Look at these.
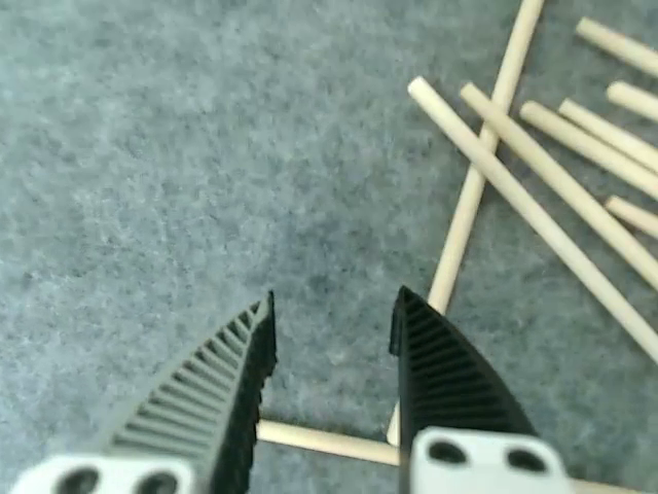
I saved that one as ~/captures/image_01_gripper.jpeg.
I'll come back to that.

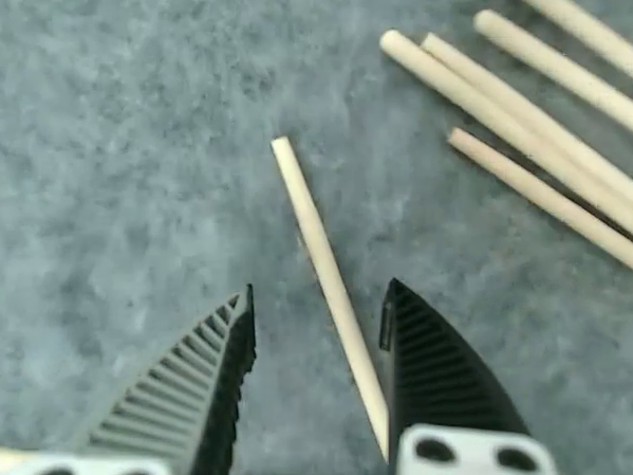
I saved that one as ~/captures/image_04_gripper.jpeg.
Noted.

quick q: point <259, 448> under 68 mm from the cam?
no

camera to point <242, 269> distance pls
147 mm

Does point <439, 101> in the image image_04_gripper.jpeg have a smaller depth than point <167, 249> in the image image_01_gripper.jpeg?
yes

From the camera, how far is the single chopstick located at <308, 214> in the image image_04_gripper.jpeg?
143 mm

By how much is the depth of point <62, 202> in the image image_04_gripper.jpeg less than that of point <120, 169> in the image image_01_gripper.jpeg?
22 mm

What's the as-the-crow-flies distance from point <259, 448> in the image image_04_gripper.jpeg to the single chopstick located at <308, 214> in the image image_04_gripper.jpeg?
78 mm

